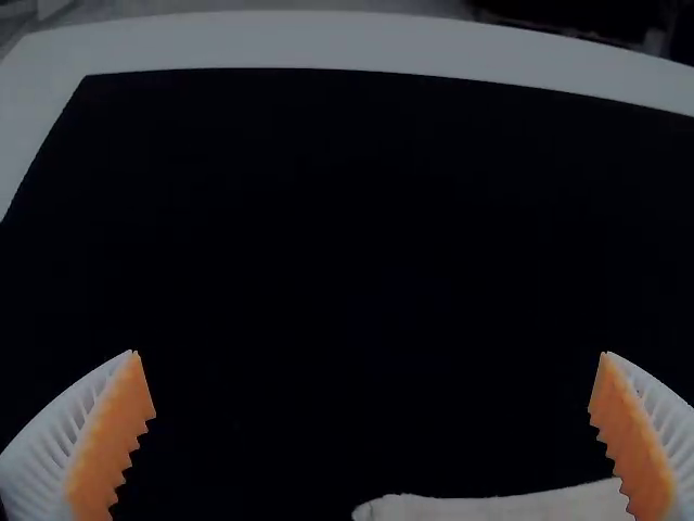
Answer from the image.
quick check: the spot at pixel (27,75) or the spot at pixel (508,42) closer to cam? The spot at pixel (27,75).
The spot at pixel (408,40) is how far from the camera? 818mm.
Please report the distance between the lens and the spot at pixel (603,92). 787mm.
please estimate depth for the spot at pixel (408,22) 876mm.
